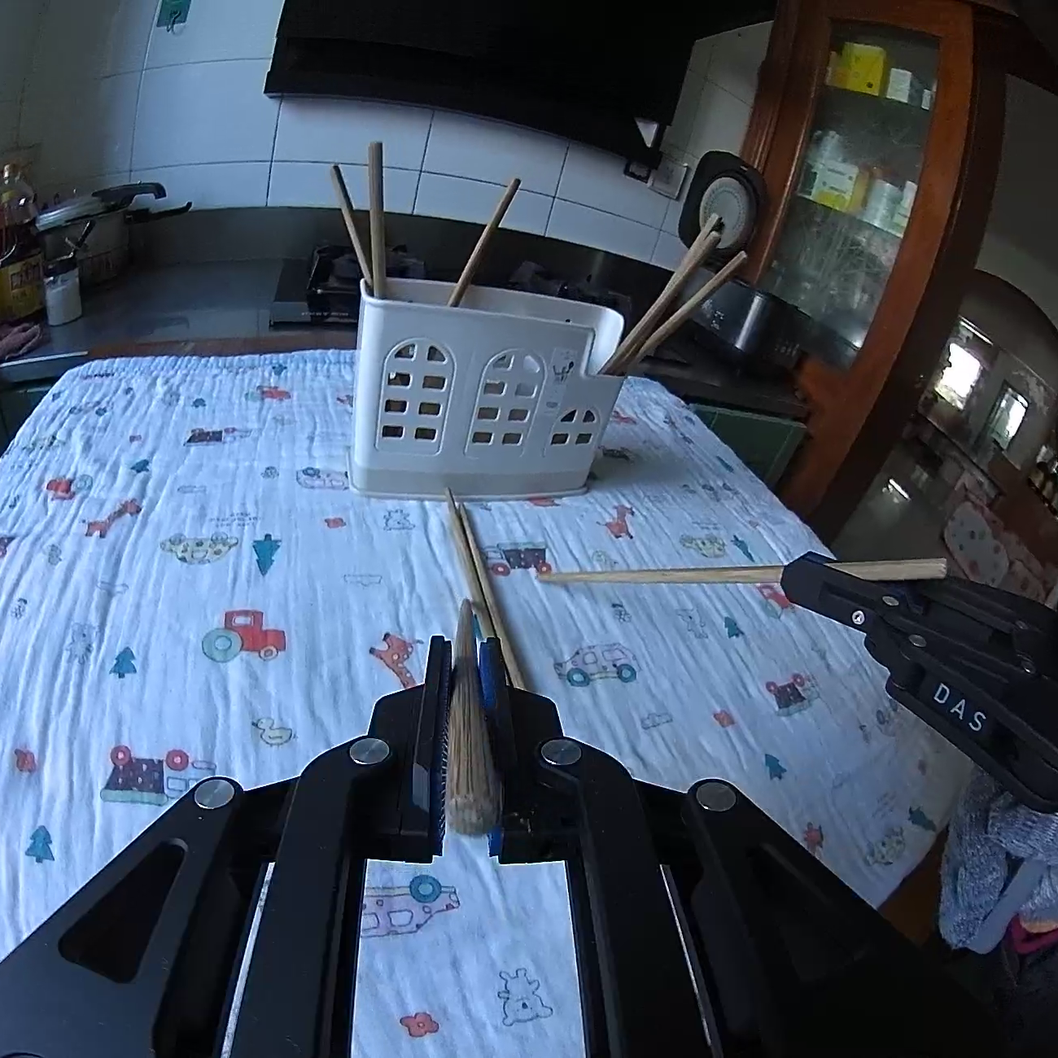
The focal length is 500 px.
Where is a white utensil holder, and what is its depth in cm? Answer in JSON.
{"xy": [482, 398], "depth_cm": 32.1}
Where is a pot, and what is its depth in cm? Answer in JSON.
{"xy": [88, 225], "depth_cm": 50.1}
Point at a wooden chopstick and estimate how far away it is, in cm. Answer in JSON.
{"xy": [889, 567], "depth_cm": 14.8}
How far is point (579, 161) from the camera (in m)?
0.949
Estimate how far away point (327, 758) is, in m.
0.076
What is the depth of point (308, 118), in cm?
75.1
